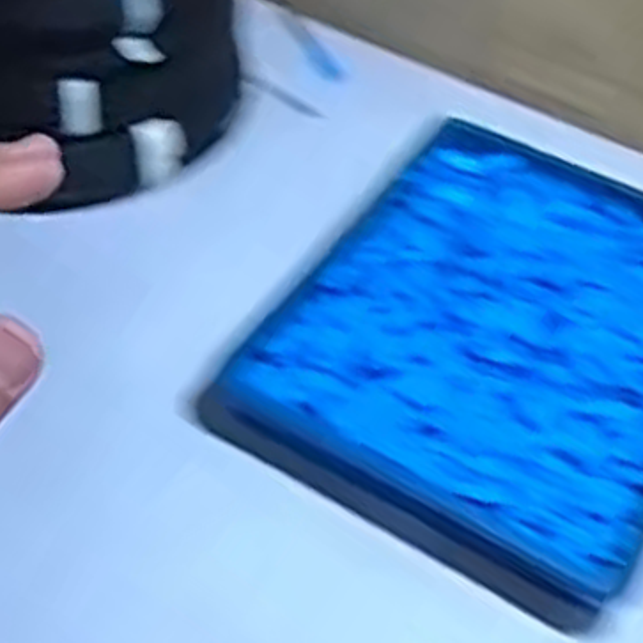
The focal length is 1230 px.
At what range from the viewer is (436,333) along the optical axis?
29.43 inches

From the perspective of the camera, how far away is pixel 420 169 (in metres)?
0.835

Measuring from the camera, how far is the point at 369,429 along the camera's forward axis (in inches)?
26.96

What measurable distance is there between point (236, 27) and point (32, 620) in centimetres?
48.0

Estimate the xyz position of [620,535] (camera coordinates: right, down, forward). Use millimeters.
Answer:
(150, 108, 668)

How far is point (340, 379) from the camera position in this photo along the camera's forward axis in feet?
2.311

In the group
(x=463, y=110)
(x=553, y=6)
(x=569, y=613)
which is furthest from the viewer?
(x=553, y=6)

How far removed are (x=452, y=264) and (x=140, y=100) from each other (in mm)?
225

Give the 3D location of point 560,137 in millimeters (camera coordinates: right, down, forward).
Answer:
(180, -142, 969)

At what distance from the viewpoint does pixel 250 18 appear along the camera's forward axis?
2.898 feet

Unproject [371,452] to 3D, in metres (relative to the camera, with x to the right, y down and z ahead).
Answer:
(0.025, 0.070, 0.678)

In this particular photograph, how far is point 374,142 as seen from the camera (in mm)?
866

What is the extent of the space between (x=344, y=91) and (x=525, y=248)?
185 millimetres

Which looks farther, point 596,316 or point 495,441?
point 596,316

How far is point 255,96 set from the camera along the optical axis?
2.900 ft

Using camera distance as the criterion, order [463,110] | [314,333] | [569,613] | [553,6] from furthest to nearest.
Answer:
1. [553,6]
2. [463,110]
3. [314,333]
4. [569,613]

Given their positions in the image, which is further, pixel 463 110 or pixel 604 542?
pixel 463 110

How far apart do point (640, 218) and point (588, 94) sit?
0.272 metres

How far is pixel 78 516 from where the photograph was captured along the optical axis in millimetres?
608

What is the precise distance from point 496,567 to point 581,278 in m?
0.216

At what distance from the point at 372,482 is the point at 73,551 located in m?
0.167

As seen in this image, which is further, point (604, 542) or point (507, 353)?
point (507, 353)

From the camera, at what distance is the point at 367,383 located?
70.8 cm
